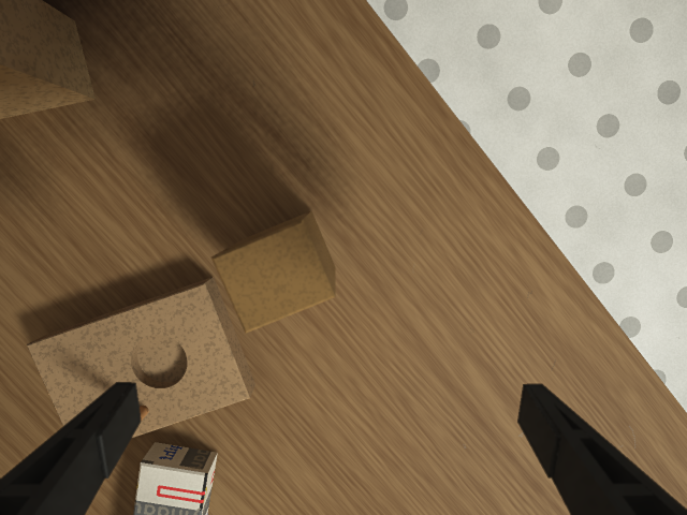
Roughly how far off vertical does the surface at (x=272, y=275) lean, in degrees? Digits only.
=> 90
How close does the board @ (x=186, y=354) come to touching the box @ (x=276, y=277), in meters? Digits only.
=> 0.02
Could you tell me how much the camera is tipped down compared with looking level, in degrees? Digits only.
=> 82
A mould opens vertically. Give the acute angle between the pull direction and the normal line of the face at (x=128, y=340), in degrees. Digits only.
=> 0
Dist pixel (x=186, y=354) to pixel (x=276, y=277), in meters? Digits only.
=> 0.07
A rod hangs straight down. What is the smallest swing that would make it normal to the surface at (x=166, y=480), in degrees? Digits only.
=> 0
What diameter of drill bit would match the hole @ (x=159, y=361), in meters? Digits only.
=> 0.02
